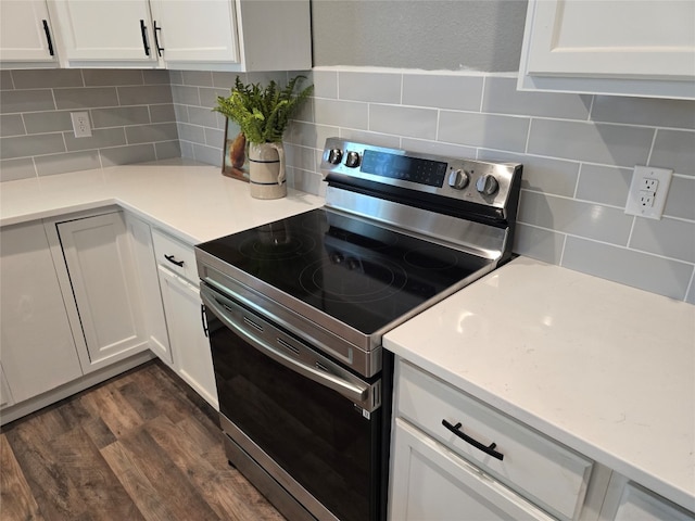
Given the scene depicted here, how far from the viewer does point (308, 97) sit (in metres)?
1.73

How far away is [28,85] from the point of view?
2.03 meters

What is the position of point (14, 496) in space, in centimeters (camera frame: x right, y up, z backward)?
(-115, -82, -163)

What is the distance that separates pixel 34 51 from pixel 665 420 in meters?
2.24

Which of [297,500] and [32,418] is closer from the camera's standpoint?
[297,500]

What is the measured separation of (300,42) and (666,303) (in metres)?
1.33

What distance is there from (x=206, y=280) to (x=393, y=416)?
2.25 feet

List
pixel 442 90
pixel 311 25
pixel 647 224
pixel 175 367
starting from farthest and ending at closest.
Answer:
pixel 175 367 > pixel 311 25 > pixel 442 90 > pixel 647 224

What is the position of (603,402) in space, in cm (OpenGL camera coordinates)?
(42, -23, -77)

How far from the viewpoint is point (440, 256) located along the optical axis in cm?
129

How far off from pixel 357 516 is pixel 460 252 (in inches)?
28.9

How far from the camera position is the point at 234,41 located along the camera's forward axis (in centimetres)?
145

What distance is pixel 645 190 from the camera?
1.06 m

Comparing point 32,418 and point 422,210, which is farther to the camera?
point 32,418

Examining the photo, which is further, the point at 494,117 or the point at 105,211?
the point at 105,211

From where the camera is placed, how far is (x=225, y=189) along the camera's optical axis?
1.96m

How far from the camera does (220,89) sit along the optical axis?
2.12m

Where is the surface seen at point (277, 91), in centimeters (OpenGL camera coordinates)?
(-25, 61, -170)

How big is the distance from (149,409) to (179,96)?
1.54 meters

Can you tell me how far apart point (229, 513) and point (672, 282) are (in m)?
1.47

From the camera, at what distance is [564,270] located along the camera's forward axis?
124 centimetres

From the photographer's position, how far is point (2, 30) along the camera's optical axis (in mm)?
1716

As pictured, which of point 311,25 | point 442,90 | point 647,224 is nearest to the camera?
point 647,224
